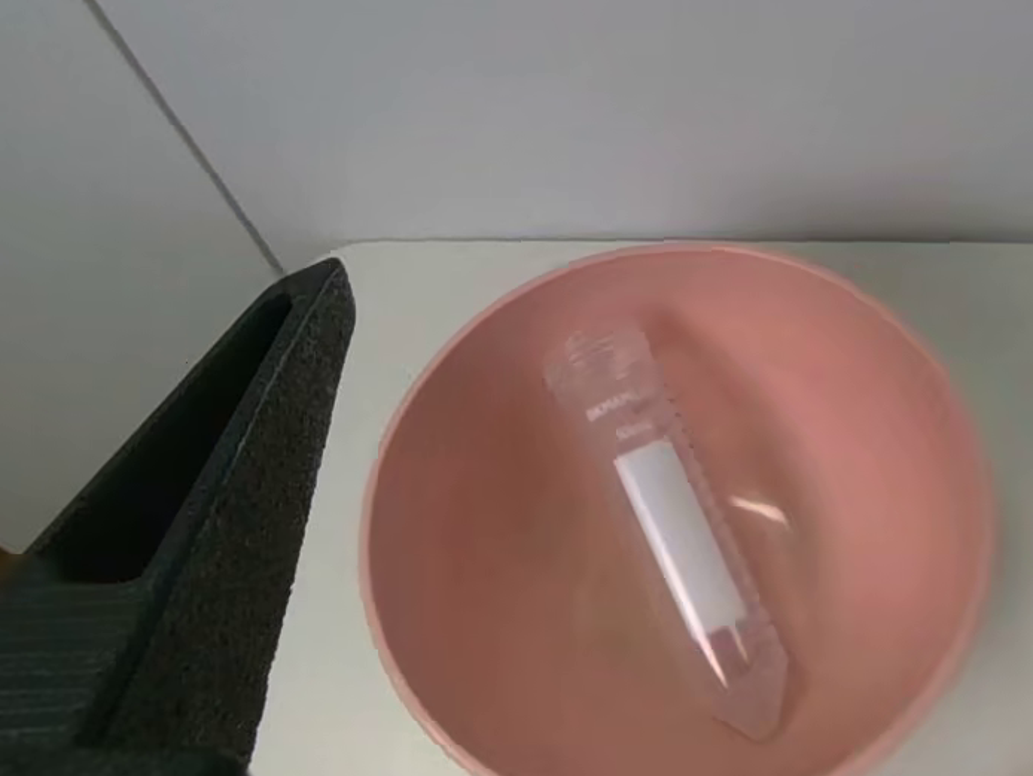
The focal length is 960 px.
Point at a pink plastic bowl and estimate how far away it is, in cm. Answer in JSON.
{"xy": [521, 638], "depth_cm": 26.7}
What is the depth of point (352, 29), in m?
0.297
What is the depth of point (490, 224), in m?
0.374
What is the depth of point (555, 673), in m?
0.265
